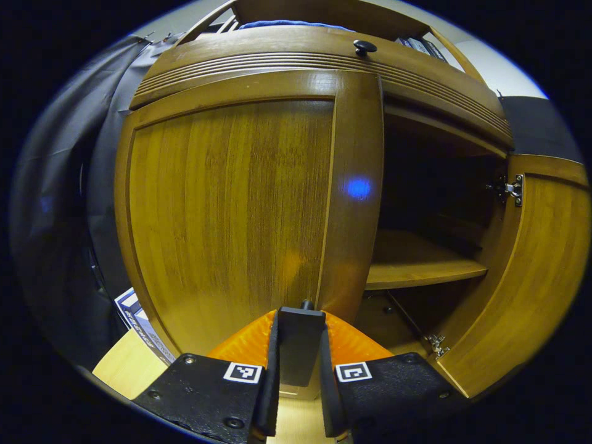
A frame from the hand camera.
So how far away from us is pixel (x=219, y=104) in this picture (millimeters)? Roughly 103 mm.
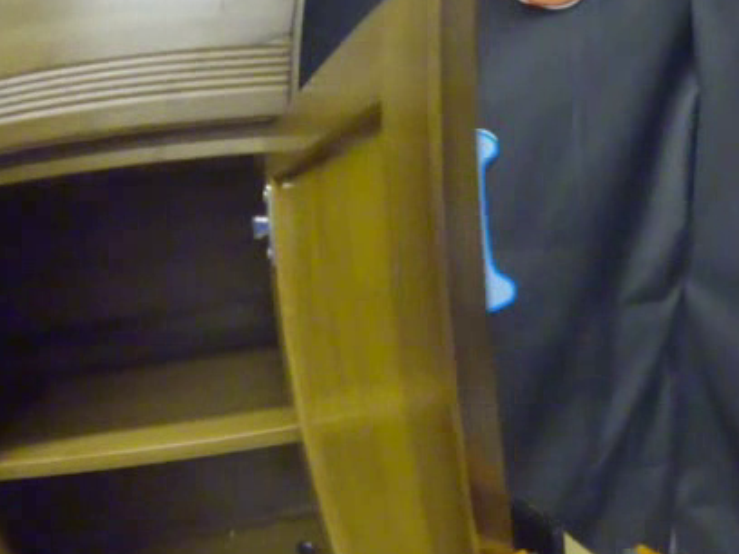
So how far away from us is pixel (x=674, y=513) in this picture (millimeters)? Roughly 882 mm.
